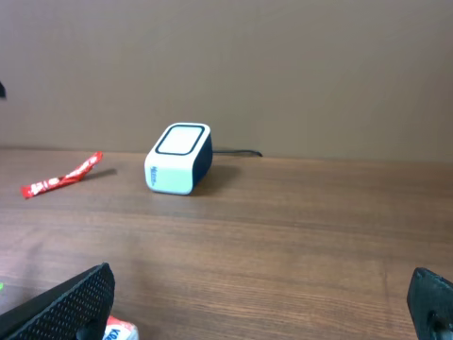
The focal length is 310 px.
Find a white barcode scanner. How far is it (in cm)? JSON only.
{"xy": [179, 157], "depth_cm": 50.1}
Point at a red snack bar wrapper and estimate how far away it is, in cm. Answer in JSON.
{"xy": [53, 183], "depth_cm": 56.0}
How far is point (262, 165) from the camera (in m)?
0.601
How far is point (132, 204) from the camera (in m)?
0.494
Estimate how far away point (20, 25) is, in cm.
60.8
